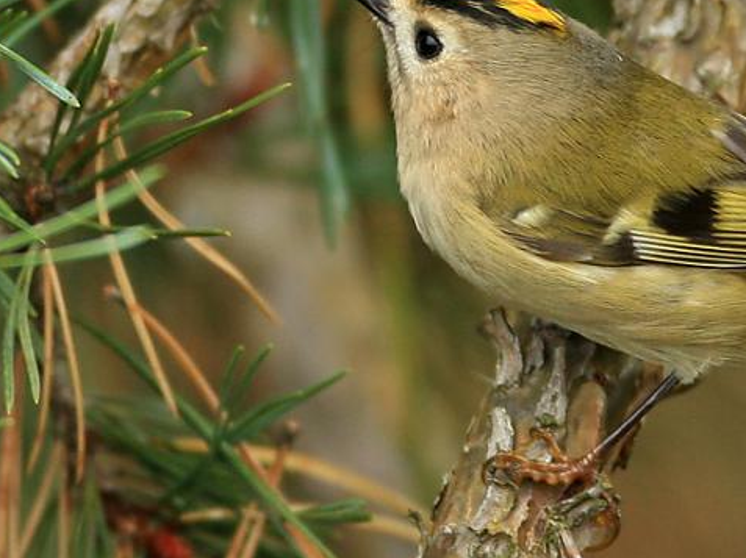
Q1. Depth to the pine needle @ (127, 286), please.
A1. About 0.222 m.

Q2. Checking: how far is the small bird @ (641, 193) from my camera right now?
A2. About 0.279 m.

